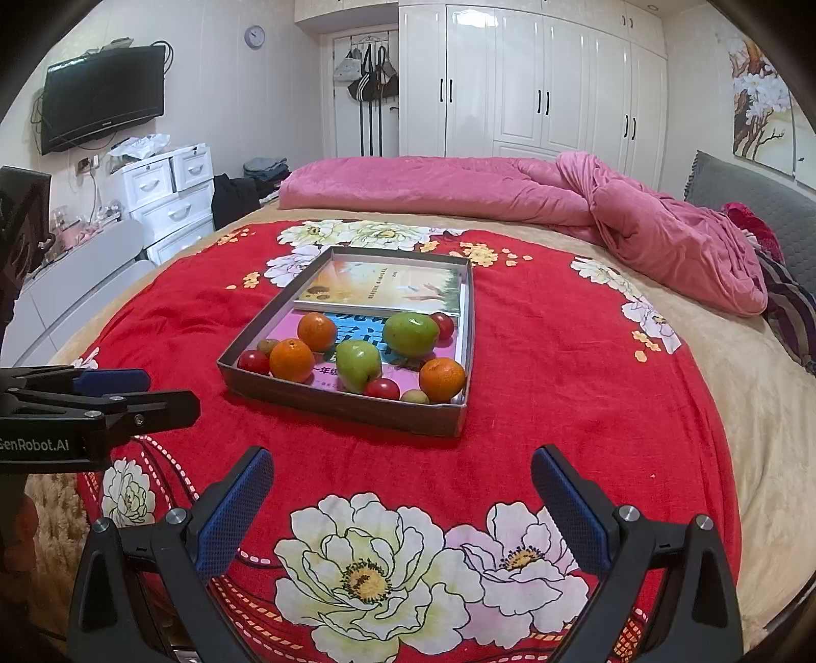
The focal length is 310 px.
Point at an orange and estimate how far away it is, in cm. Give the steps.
Position in the image: (440, 376)
Opposite edges: (425, 392), (458, 363)
Apparent size = √((458 − 425)² + (392 − 363)²) = 44 px
Real size ≈ 3.7 cm
Depth = focal length × real size / apparent size = 310 × 3.7 / 44 = 26.1 cm
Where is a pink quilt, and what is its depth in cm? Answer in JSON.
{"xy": [503, 189], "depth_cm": 71.9}
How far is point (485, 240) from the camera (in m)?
0.553
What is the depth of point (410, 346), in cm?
29.1
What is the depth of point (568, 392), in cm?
26.9
